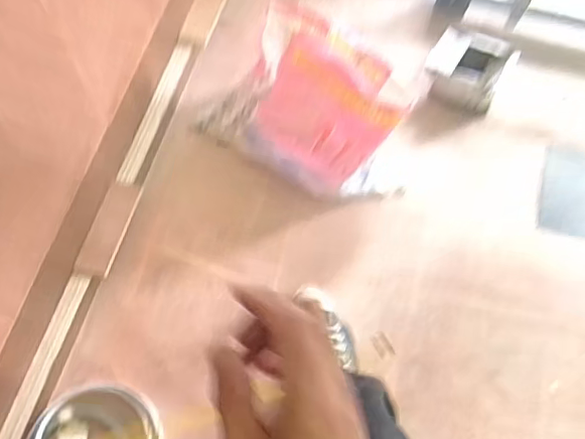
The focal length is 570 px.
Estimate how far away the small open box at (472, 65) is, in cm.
116.7
